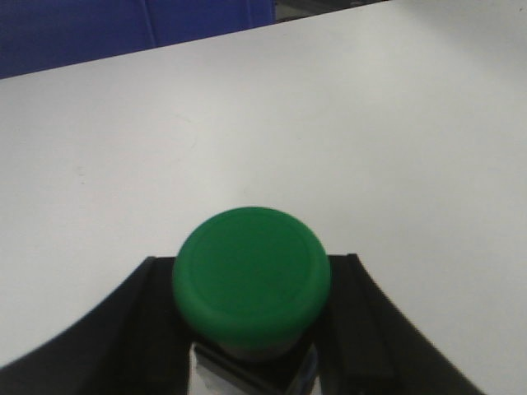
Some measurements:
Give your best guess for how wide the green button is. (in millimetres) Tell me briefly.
It's about 36 mm across.

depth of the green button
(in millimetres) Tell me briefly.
The green button sits about 93 mm away.

